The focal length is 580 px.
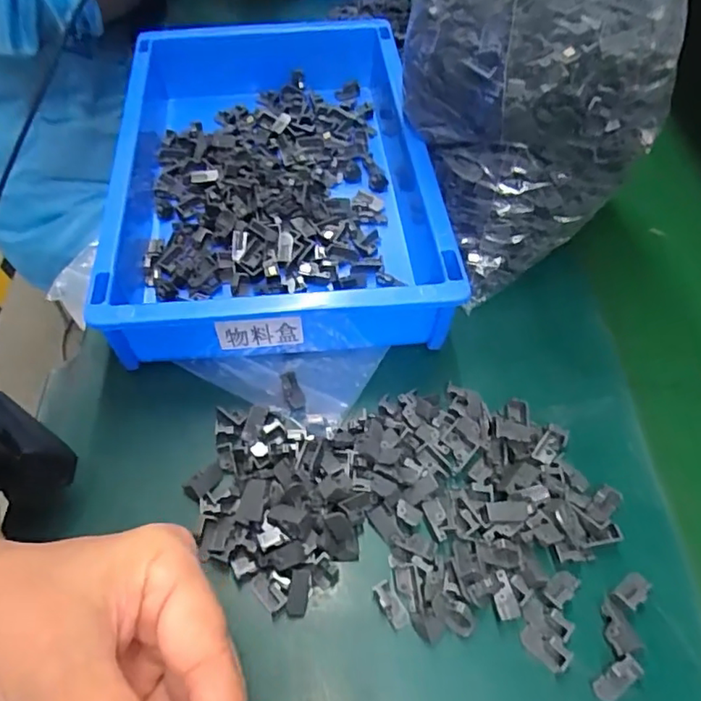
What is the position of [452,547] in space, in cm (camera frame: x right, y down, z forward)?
(5.0, 10.0, 29.7)

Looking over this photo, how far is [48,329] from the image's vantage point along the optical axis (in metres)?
1.418

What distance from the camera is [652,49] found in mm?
321

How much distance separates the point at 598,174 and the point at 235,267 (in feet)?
0.779

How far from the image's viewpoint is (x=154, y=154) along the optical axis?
1.478ft

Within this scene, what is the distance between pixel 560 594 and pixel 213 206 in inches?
12.75

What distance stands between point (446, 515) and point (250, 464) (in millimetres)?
108

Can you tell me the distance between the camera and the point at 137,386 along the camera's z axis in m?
0.357

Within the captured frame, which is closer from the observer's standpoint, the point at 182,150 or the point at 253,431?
the point at 253,431

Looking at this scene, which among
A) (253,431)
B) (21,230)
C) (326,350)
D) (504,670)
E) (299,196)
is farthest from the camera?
(21,230)

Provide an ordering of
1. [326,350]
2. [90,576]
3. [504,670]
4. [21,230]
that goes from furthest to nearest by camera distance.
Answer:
[21,230]
[326,350]
[504,670]
[90,576]

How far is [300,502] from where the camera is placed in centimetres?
29.6

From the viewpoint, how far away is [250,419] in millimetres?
332

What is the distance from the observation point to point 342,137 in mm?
472

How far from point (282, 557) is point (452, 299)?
161 mm

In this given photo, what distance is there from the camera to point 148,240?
40.1 centimetres

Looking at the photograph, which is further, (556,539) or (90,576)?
(556,539)

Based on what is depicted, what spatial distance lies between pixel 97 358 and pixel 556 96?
313 millimetres

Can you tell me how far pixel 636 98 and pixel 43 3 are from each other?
48.3 cm

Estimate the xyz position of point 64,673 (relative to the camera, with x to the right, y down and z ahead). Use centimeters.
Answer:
(-7.3, 8.2, 14.1)

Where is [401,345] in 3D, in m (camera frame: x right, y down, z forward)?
(0.031, -0.003, 0.367)

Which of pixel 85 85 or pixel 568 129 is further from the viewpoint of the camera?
pixel 85 85

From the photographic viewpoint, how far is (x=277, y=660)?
0.891 feet
